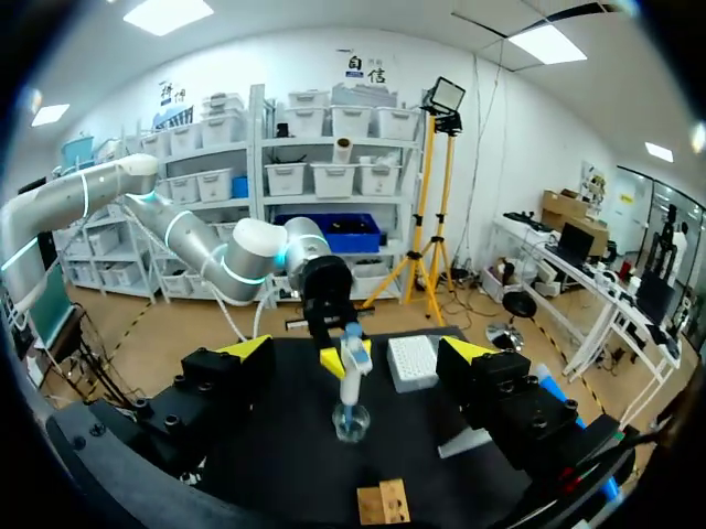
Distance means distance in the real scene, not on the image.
Prompt: Based on this photo, what's the distance between the spot at (438, 168) and the spot at (503, 283)?
Response: 1.24m

Prompt: The spot at (345, 216) vs the spot at (503, 283): is the first one farther from the camera? (Y/N)
Response: Y

Prompt: Depth estimate for the spot at (373, 302), please.
Response: 2.11m

Prompt: Who's farther from the camera here, the spot at (361, 238) or the spot at (438, 168)?
Response: The spot at (438, 168)

Prompt: Compute the depth of the spot at (282, 449) in camera coordinates.
Response: 0.33m

Prompt: please estimate depth for the spot at (399, 309)
Response: 2.03m

